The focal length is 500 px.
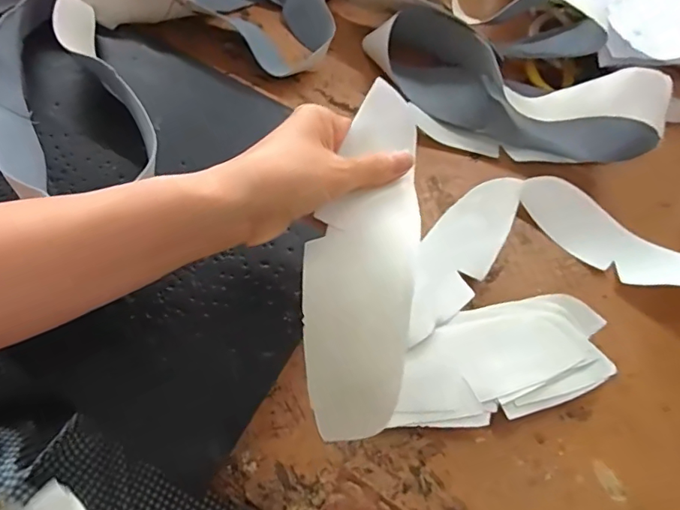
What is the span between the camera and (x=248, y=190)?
0.271 meters

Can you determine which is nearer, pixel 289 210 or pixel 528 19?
pixel 289 210

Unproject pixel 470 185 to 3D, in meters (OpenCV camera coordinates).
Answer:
(0.117, -0.066, 0.506)

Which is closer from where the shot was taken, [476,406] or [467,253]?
[476,406]

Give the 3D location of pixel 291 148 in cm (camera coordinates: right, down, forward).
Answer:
(-3.0, -6.2, 29.2)

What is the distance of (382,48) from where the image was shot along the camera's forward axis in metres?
0.522

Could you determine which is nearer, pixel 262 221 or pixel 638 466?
pixel 262 221

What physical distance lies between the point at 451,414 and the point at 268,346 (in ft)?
0.481

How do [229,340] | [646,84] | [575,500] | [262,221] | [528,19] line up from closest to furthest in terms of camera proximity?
1. [262,221]
2. [229,340]
3. [575,500]
4. [646,84]
5. [528,19]

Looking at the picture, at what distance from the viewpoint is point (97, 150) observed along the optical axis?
40.3 centimetres

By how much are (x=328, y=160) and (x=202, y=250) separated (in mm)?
92

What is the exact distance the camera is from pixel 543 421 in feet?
1.435

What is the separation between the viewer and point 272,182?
0.899 feet

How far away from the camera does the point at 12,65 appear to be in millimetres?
378

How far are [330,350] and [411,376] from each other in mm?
118

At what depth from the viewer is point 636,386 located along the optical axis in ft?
1.542

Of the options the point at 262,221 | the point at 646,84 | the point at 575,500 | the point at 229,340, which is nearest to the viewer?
the point at 262,221

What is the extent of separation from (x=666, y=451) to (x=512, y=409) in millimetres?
129

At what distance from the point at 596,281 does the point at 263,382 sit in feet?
1.023

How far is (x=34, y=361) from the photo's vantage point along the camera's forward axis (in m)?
0.339

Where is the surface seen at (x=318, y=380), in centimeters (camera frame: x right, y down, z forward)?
(-1.6, 7.8, 31.9)

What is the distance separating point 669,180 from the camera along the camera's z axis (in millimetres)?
556

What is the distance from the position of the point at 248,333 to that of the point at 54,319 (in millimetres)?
146
